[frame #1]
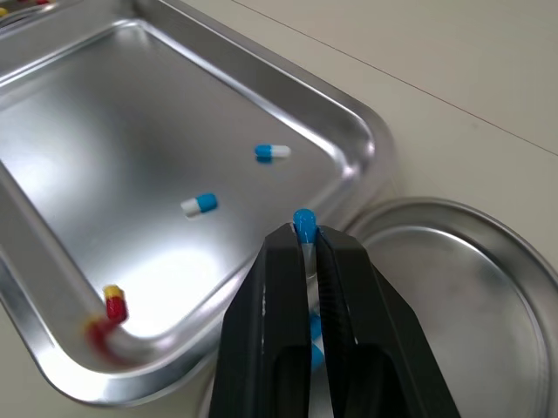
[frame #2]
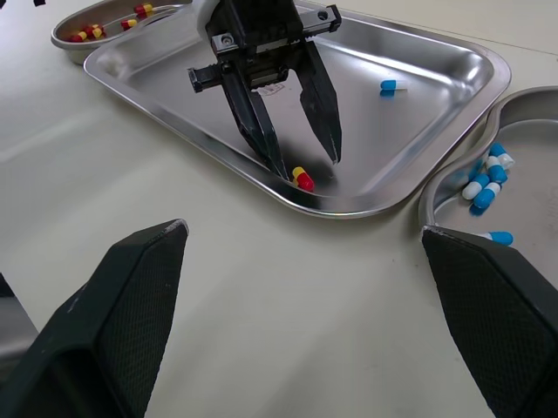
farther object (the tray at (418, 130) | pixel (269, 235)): the tray at (418, 130)
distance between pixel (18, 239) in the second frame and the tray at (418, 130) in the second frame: 27.1cm
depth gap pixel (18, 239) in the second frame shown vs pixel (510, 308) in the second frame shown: 13.8cm
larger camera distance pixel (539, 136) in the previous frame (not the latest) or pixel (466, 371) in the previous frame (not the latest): pixel (539, 136) in the previous frame (not the latest)
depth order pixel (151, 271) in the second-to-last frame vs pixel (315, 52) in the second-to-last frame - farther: pixel (315, 52) in the second-to-last frame
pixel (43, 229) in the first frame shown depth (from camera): 19.9cm
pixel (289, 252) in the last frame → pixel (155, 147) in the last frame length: 13.6cm
